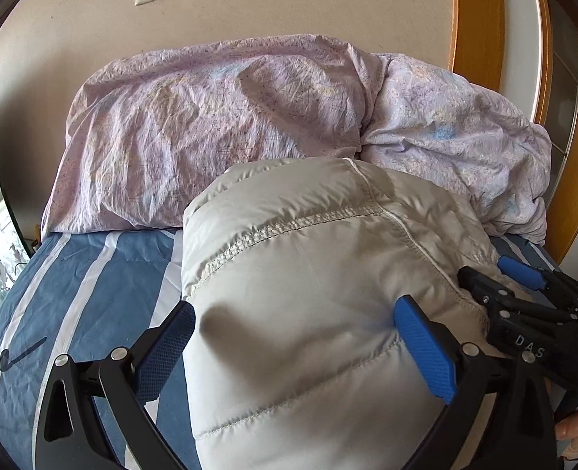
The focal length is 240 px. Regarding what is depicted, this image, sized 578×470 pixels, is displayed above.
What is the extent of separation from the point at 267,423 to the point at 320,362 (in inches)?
1.39

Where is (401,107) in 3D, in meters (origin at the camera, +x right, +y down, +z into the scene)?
(0.173, -0.198, 0.307)

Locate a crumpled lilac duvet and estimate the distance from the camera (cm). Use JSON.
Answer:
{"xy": [218, 126], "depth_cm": 27.4}

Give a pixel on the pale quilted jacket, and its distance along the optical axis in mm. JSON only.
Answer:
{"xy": [316, 290], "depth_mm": 109}

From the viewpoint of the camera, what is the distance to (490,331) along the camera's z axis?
0.105 m

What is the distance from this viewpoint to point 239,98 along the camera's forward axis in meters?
0.268

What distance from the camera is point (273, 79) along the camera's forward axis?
0.945 feet

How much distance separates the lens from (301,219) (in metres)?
0.136

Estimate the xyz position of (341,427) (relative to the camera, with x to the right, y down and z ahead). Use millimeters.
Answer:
(20, 76, 71)

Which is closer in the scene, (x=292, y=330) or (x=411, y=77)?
(x=292, y=330)

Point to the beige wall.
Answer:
(296,8)

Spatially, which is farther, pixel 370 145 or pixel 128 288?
pixel 370 145

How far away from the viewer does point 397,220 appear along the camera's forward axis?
0.503 ft

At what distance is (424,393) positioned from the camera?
0.259 ft

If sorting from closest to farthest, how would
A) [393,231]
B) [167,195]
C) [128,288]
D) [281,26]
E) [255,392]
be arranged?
[255,392]
[393,231]
[128,288]
[167,195]
[281,26]

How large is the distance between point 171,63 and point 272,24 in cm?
19.7

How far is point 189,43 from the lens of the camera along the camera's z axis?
0.322m

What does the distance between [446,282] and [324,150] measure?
0.243 m

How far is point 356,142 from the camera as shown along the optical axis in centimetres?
34.5

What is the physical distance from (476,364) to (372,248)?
3.38 inches
